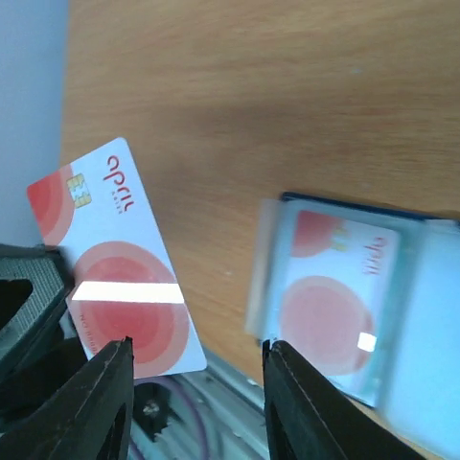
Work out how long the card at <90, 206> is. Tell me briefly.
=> End to end, the card at <90, 206> spans about 8.4 cm.
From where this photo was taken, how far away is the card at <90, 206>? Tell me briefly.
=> The camera is separated from the card at <90, 206> by 13.8 cm.
